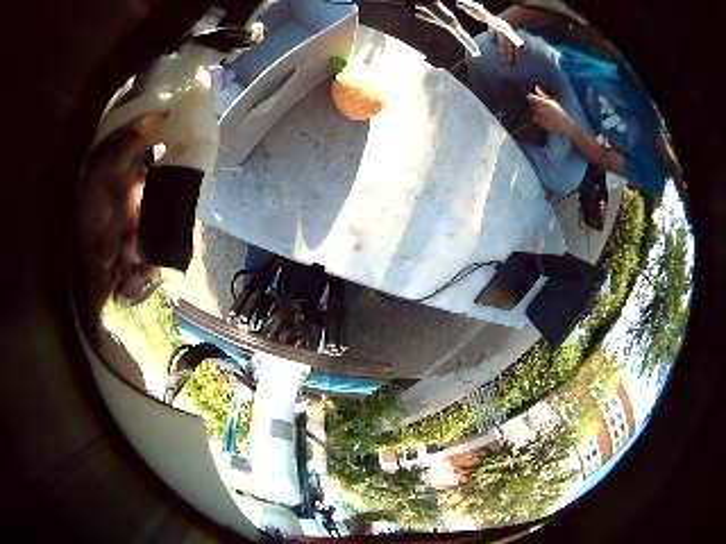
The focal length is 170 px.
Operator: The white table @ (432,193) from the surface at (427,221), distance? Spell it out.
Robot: sixty-nine millimetres
